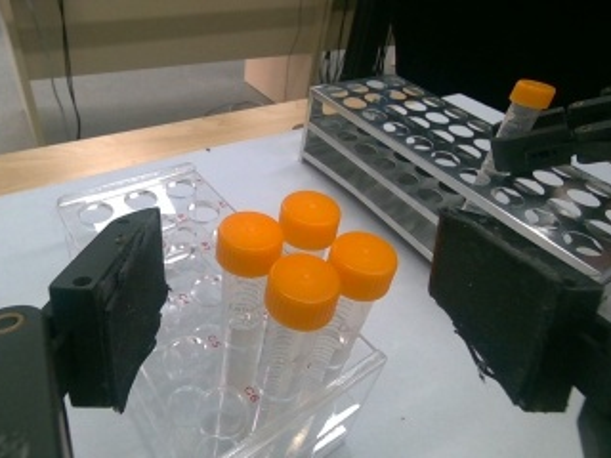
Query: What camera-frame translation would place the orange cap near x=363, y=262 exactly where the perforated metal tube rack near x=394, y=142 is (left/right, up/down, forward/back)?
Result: 6.6 cm right, 7.2 cm up, 17.1 cm forward
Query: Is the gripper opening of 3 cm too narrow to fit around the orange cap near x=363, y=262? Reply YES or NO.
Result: NO
